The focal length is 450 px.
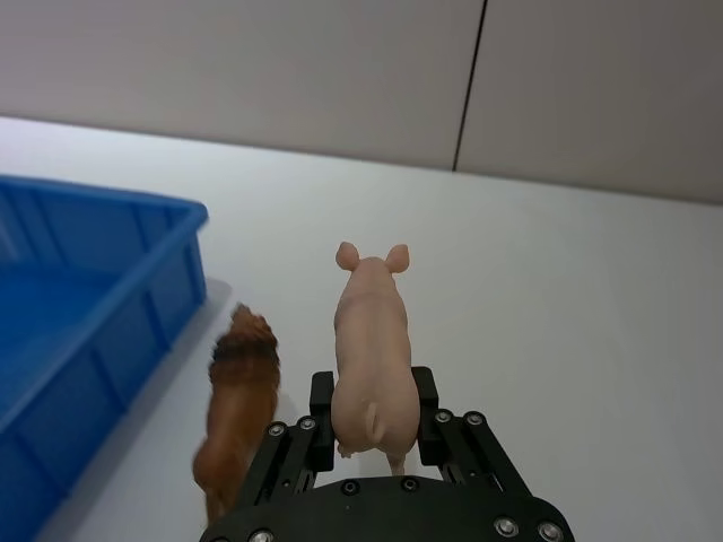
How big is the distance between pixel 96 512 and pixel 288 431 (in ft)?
0.44

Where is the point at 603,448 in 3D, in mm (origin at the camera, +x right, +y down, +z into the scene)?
(137, 99, 247)

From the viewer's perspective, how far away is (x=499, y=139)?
499mm

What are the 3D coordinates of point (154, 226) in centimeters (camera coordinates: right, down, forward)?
(-14.1, -3.1, 30.4)

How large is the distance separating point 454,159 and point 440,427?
16.93 inches

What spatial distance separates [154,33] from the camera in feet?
1.62

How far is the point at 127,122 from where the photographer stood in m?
0.57

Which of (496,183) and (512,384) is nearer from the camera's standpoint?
(512,384)

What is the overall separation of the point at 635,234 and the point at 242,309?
0.39 metres

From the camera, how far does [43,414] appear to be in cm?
18.3

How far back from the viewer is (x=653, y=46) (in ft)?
1.36

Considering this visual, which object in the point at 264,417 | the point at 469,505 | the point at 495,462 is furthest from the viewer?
the point at 264,417

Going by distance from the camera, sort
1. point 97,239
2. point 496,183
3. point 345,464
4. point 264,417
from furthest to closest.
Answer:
point 496,183 → point 97,239 → point 345,464 → point 264,417

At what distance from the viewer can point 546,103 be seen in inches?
18.35

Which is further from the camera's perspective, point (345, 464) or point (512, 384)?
point (512, 384)

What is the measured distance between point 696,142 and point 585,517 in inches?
16.81

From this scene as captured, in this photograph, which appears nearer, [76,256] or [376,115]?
[76,256]

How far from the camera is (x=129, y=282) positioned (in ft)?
0.75

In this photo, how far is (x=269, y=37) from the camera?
47.6cm

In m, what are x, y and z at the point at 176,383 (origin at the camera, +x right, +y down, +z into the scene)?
(-0.110, 0.067, 0.267)

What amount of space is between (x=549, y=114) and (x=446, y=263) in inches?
8.89

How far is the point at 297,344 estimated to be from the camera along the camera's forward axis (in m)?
0.30

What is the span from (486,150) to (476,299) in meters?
0.24
